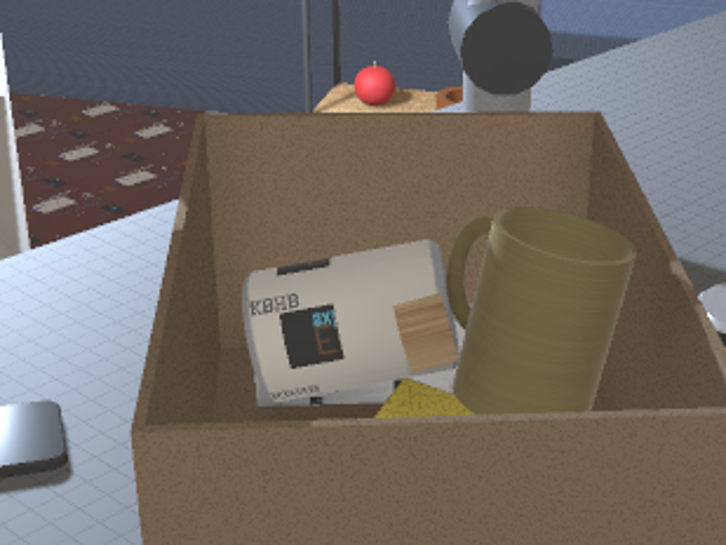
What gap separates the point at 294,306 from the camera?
0.767 m

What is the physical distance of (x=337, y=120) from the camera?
920 millimetres

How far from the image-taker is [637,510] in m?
0.605

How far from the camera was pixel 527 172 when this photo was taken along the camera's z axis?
93.9 cm

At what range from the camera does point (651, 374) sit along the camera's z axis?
2.507 feet

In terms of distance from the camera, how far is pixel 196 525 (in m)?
0.600

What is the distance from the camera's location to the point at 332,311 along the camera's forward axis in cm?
76.4
